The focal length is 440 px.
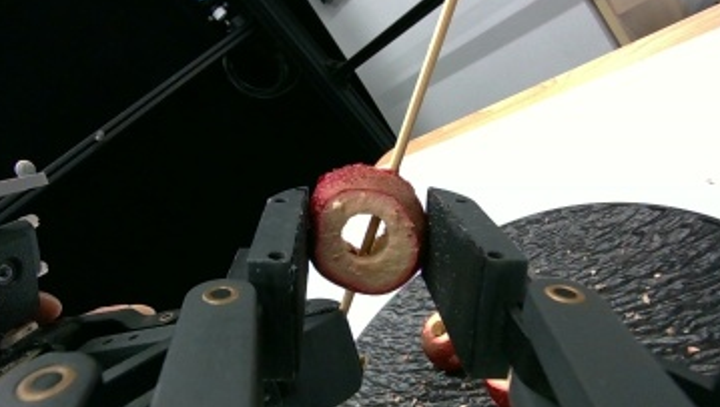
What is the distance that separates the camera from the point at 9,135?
3.459ft

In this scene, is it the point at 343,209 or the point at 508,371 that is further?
the point at 343,209

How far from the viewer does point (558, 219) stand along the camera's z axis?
23.1 centimetres

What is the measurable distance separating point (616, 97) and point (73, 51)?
4.470ft

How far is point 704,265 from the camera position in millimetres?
162

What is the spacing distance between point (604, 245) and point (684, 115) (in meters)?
0.121

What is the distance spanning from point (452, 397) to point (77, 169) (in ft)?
4.106

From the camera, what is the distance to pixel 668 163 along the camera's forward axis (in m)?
0.241

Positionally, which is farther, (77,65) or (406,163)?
(77,65)

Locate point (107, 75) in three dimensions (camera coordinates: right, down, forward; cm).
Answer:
(-74.5, -37.8, 123.2)

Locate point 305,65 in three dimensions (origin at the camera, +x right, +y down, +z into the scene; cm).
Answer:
(-19.8, -50.3, 157.0)

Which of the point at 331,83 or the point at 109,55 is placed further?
the point at 331,83

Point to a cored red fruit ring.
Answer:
[370,229]

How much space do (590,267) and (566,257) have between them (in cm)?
1.4

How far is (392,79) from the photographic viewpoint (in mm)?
1850

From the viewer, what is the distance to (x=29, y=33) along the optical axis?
1.117m

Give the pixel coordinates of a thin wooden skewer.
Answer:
(426, 73)

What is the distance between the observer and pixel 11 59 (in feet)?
3.548

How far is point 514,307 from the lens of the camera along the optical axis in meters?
0.076
